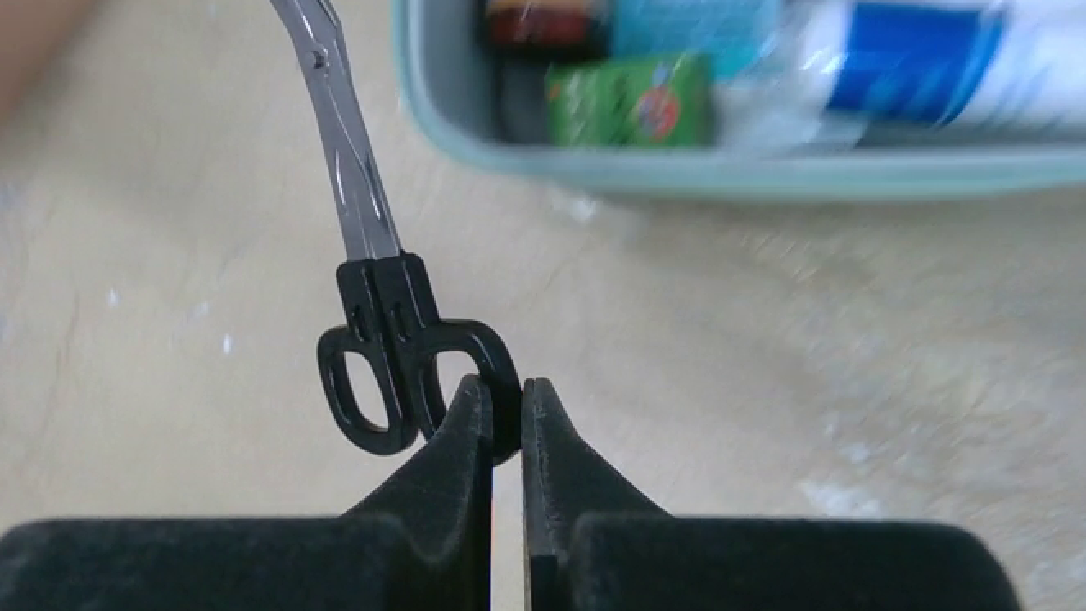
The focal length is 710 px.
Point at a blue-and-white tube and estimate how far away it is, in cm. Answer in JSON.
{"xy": [957, 63], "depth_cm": 17.3}
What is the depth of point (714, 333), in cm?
27.5
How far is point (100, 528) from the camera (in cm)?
3.5
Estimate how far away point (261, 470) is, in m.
0.34
